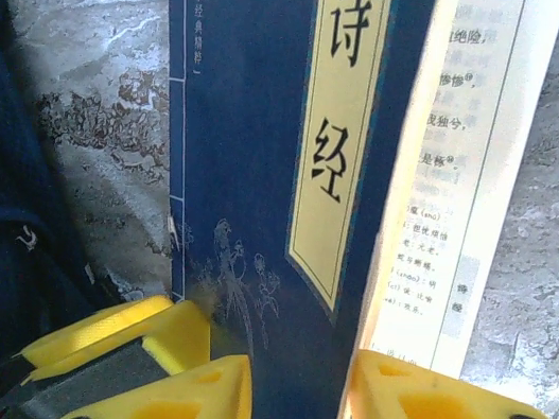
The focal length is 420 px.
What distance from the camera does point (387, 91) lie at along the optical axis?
6.5 centimetres

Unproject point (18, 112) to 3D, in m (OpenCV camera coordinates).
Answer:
(-0.132, -0.049, 0.214)

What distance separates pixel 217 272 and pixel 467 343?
9.2cm

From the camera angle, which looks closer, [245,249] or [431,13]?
[431,13]

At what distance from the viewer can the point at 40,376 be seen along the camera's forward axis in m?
0.13

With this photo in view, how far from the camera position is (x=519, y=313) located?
12.7 cm

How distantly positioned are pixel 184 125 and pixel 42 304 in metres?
0.12

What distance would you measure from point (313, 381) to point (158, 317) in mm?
83

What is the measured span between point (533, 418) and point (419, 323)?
0.09 metres

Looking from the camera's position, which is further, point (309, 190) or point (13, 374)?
point (13, 374)

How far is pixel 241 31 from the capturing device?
0.12 metres

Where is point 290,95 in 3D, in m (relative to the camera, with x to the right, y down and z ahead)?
(0.003, -0.026, 0.095)

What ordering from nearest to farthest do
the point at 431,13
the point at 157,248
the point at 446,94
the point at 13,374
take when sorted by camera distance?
1. the point at 431,13
2. the point at 446,94
3. the point at 13,374
4. the point at 157,248

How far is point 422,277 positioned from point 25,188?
202 millimetres

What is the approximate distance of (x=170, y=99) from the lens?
0.18m

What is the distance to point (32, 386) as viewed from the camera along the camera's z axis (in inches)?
5.06

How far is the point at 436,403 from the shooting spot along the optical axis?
70 mm

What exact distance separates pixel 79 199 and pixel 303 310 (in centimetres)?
18.2

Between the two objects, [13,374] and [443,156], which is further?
[13,374]

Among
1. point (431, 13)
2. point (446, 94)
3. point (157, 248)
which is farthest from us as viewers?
point (157, 248)

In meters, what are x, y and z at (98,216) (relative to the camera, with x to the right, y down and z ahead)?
(-0.099, 0.004, 0.229)

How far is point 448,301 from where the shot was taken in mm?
139

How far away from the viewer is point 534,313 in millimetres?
125
